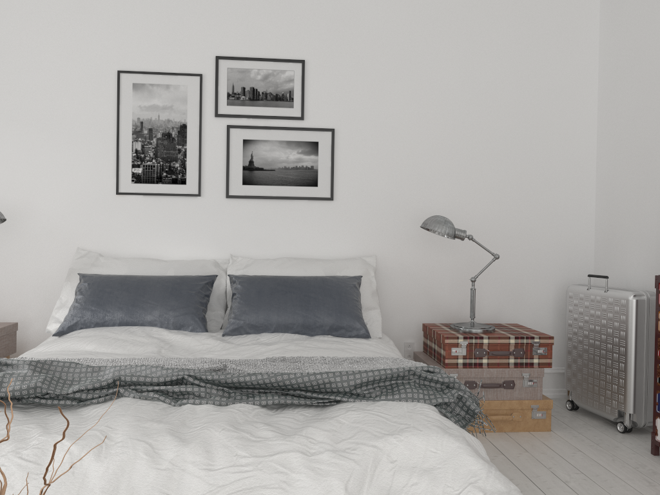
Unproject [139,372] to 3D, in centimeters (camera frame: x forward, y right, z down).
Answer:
(211, -70, 46)

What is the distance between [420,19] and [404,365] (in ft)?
8.46

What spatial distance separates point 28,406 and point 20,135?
2.35 m

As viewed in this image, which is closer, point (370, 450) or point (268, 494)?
point (268, 494)

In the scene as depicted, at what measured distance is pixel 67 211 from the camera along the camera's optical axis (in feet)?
12.2

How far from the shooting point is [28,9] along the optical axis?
369 centimetres

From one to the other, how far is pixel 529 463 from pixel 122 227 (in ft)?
9.20

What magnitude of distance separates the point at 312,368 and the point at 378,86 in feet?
7.56

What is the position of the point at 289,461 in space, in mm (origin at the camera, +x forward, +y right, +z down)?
(1592, -112, 597)

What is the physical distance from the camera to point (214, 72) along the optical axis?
3.80m

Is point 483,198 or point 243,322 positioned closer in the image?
point 243,322

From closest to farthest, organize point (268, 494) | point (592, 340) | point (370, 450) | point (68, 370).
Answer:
point (268, 494), point (370, 450), point (68, 370), point (592, 340)

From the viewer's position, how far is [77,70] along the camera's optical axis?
3723 mm

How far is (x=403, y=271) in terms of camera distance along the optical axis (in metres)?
3.94

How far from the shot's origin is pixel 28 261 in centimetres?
371

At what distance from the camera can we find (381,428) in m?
1.74

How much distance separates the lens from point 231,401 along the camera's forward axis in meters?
1.93

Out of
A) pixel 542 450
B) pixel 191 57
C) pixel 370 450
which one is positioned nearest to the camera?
pixel 370 450

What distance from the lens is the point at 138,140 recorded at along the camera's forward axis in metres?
3.76

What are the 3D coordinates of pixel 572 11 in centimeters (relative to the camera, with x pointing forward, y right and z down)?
(403, 171, -166)

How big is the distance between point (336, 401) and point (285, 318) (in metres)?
1.20

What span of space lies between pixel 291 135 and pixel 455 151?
3.75 feet

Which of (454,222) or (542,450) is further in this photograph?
(454,222)
